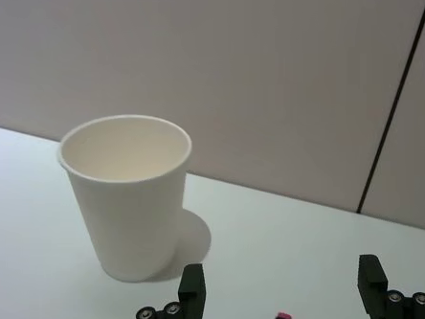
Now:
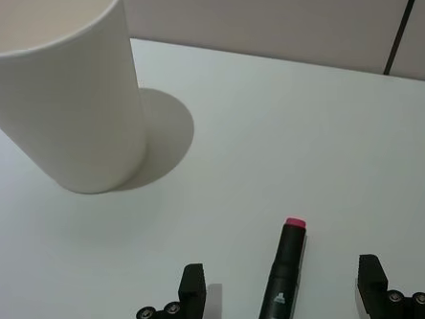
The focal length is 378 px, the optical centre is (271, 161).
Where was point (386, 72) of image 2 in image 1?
[358, 211]
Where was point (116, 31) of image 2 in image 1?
[184, 170]
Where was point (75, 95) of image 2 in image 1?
[149, 207]
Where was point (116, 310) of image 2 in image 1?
out of view
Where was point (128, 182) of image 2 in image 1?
[157, 276]
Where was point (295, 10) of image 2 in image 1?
[293, 162]
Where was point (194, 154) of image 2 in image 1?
[209, 260]
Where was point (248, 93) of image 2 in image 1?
[253, 218]
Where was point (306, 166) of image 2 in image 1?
[294, 277]
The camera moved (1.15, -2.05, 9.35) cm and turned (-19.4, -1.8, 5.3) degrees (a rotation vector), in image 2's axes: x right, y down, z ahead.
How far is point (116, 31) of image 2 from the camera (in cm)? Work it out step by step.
In image 1: (184, 170)
Lens distortion: small
Corrected for the turn = (184, 170) rotated by (19.4, 1.8, -5.3) degrees = (188, 47)
Parallax in x = 188 - 116 = 72 px
Pixels from centre = 188 - 271 = -83 px
Depth = (focal length × move right - pixels from centre × move ahead) / parallax = (378 × 1.15 - (-83) × 9.35) / 72 = (434.7 - (-776.05)) / 72 = 1210.75 / 72 = 16.8 cm
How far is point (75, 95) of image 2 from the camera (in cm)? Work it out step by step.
In image 1: (149, 207)
Lens distortion: small
Corrected for the turn = (149, 207) rotated by (19.4, 1.8, -5.3) degrees = (160, 89)
Parallax in x = 160 - 75 = 85 px
Pixels from centre = 160 - 271 = -111 px
Depth = (focal length × move right - pixels from centre × move ahead) / parallax = (378 × 1.15 - (-111) × 9.35) / 85 = (434.7 - (-1037.85)) / 85 = 1472.55 / 85 = 17.3 cm
